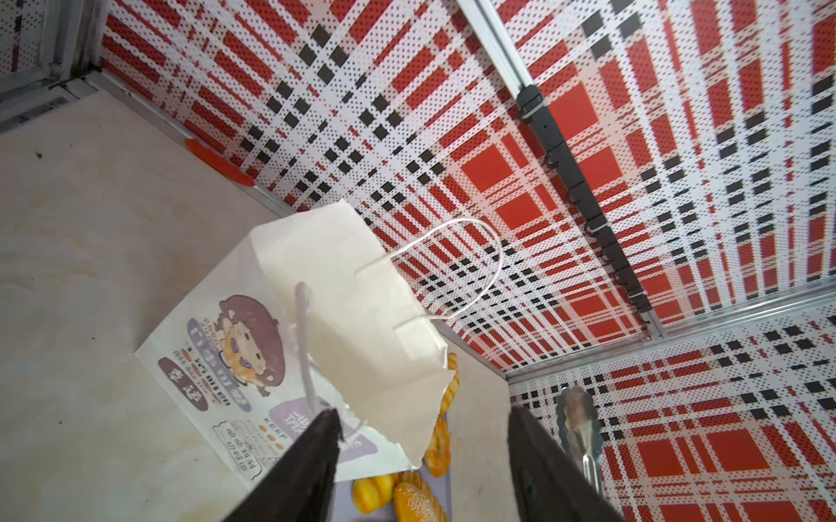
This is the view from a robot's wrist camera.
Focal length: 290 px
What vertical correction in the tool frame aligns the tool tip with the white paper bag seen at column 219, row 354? down 99 mm
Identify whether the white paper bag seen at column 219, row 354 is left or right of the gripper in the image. left
